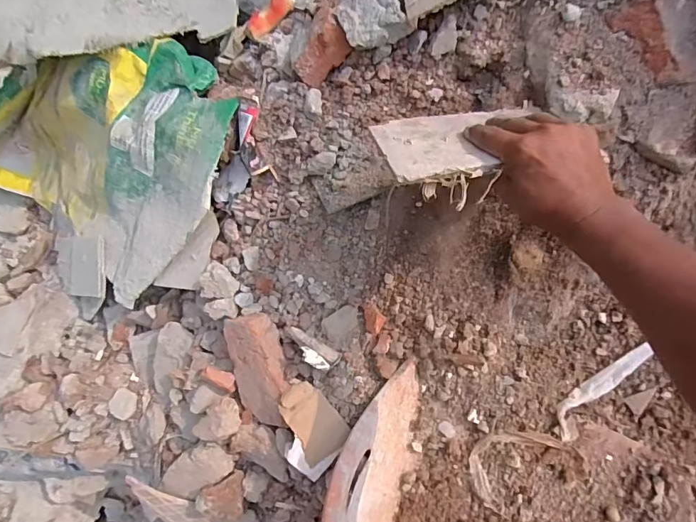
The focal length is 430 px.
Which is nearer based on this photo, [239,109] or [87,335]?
[239,109]

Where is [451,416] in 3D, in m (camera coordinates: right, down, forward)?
(0.148, 0.222, 0.602)

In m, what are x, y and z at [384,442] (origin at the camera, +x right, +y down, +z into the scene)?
(0.051, 0.249, 0.581)

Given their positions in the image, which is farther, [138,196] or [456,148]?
[138,196]

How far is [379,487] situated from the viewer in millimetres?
575

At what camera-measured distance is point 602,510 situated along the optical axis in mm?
540

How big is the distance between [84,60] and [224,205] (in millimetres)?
320

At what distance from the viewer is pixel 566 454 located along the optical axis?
1.827 ft

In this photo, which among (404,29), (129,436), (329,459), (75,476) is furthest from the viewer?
(75,476)

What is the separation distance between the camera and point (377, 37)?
512 millimetres

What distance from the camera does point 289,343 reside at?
2.011ft

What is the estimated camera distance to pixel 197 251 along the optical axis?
62.5 cm

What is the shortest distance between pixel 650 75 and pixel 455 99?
205 millimetres

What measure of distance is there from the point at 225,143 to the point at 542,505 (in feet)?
2.10

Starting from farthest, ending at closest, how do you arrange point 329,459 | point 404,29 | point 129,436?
point 129,436, point 329,459, point 404,29

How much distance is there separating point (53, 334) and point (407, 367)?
59.8 centimetres

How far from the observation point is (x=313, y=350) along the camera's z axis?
0.56 metres

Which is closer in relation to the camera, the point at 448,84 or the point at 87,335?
the point at 448,84

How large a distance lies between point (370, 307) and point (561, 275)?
26.3cm

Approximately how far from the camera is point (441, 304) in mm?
604

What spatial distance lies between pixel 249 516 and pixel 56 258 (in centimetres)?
58.4

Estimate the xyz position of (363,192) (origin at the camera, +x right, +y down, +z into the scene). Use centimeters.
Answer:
(2.1, -9.0, 58.0)

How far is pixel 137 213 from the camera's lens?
678mm
